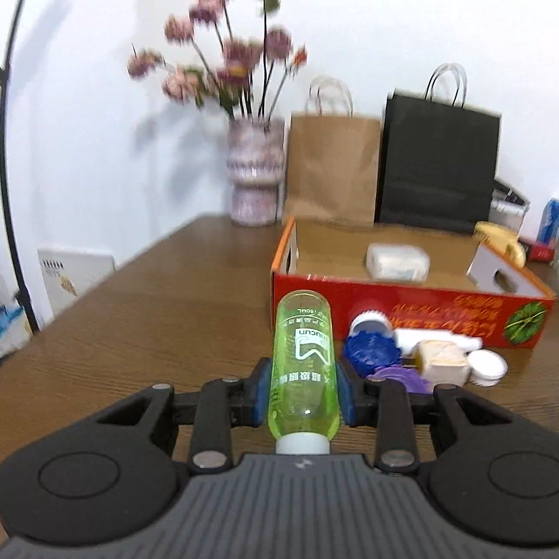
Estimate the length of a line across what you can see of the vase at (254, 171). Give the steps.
Physical size ≈ 12.1 cm
Edges: (228, 171), (284, 172)
Size in the image = sqrt((284 - 228)^2 + (172 - 171)^2) = 56 px
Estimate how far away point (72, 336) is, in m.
0.283
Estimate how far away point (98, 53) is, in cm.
61.7
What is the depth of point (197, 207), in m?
0.815
